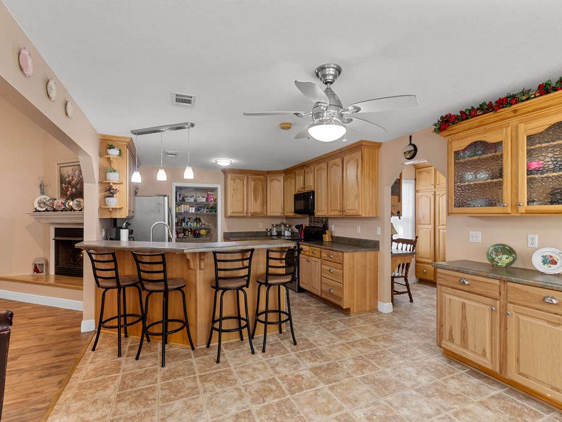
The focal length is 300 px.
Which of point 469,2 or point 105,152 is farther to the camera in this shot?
point 105,152

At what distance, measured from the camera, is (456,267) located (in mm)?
2717

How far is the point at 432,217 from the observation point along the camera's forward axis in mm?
5728

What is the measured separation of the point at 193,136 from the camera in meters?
3.89

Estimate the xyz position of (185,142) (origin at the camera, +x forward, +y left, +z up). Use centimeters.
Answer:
(423, 134, 97)

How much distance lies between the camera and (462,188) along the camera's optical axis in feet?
9.43

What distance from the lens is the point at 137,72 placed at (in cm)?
217

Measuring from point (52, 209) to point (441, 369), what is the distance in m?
6.16

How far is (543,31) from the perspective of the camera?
1653 millimetres

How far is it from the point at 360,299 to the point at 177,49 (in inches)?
146

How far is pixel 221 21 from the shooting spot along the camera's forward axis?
1.60 meters

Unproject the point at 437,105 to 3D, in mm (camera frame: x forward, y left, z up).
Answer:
(2793, -1508, 1007)

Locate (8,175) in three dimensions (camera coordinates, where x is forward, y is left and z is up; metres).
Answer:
(5.38, 4.82, 0.63)

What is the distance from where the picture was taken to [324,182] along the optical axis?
5.09m

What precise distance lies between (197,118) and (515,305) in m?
3.37

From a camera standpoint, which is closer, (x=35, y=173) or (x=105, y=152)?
(x=105, y=152)

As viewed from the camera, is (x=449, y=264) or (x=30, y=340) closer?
(x=449, y=264)

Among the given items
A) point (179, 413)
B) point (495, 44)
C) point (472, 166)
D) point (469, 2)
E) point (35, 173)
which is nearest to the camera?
point (469, 2)

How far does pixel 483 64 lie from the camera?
202 cm

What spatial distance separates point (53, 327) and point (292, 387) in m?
3.35

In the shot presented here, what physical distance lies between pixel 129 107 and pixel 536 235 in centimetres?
391

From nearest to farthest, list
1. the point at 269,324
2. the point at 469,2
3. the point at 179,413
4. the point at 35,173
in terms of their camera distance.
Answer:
the point at 469,2, the point at 179,413, the point at 269,324, the point at 35,173

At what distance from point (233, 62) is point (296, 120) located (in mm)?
1319
